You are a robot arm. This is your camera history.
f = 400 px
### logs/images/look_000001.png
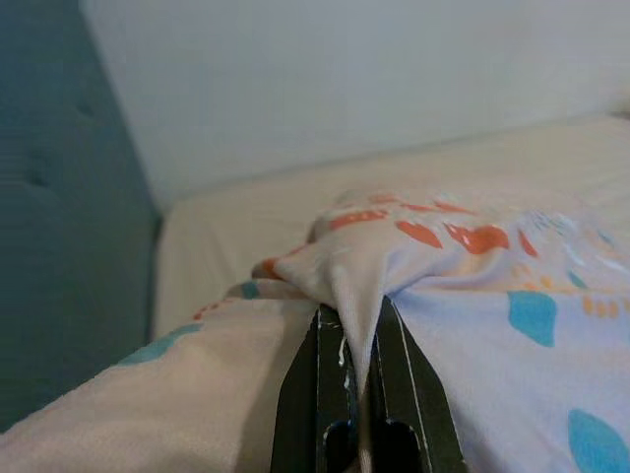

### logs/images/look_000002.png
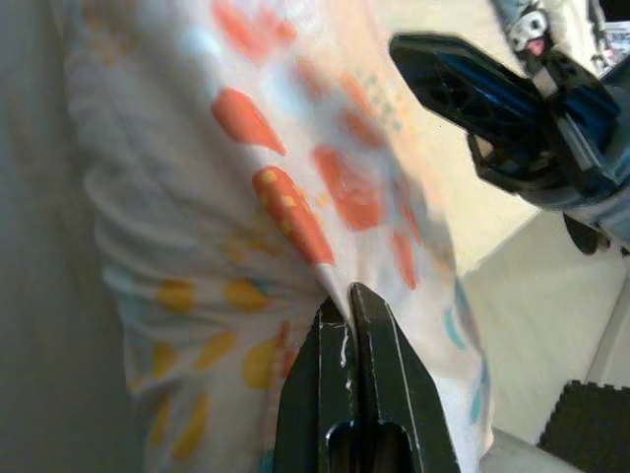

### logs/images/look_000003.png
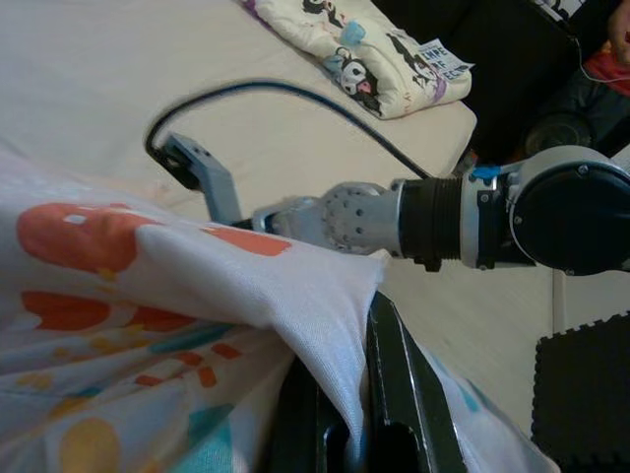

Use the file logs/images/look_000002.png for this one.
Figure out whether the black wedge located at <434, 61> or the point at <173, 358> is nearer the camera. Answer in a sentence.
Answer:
Of the point at <173, 358> and the black wedge located at <434, 61>, the lower depth value goes to the point at <173, 358>.
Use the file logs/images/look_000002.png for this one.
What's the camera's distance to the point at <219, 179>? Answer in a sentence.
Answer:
Measured from the camera, the point at <219, 179> is 12.4 centimetres away.
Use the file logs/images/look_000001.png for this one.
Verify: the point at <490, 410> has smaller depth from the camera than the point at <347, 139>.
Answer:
Yep.
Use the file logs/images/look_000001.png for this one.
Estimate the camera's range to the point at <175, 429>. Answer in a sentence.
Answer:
The distance between the lens and the point at <175, 429> is 9.3 centimetres.
